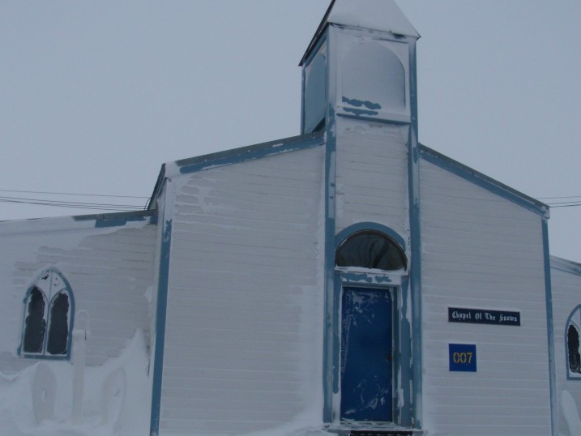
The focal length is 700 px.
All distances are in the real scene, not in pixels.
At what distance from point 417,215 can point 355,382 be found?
10.2ft

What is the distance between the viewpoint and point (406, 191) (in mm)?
12529

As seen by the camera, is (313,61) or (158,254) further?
(313,61)

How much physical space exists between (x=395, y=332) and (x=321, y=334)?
145cm

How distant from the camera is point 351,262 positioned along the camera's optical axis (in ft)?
39.4

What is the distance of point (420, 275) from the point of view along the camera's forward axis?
1212 cm

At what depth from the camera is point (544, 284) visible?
13035 mm

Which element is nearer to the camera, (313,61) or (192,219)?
(192,219)

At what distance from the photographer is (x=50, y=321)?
11.9 m

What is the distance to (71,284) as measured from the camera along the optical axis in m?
12.0

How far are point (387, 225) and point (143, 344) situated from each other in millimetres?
4707

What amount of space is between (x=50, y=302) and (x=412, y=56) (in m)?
7.97

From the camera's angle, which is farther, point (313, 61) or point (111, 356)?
point (313, 61)

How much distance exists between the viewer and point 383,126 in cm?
1274

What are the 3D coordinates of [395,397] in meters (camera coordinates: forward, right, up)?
(11.73, 1.77, -3.02)

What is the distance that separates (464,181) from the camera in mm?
12988

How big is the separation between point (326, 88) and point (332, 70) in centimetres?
35

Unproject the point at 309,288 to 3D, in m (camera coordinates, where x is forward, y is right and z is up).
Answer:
(11.53, 0.32, -1.16)

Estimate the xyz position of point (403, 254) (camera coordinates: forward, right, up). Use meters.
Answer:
(12.18, 1.96, -0.63)

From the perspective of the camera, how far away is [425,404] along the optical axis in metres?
11.7

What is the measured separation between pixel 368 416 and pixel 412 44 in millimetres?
6887
